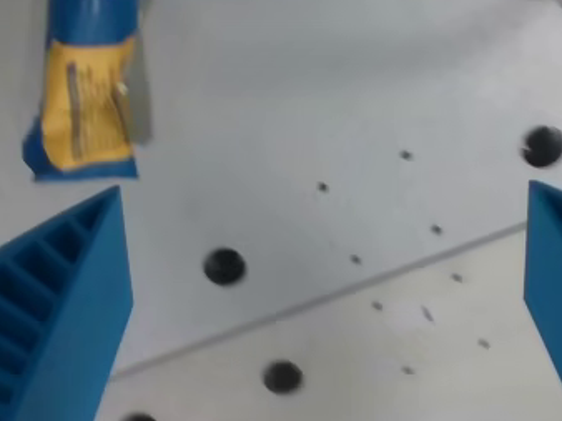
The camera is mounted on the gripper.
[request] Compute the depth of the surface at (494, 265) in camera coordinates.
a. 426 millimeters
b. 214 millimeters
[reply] a. 426 millimeters
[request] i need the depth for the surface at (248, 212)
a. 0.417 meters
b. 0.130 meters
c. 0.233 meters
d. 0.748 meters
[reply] a. 0.417 meters
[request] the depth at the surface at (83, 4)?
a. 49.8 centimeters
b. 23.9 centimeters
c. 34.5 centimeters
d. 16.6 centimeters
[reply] c. 34.5 centimeters
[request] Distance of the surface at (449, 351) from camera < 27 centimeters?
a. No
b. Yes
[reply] a. No
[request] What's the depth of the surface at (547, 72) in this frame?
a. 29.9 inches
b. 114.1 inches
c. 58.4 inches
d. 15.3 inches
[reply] d. 15.3 inches
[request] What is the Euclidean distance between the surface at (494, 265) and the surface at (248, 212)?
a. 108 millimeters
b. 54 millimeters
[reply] a. 108 millimeters
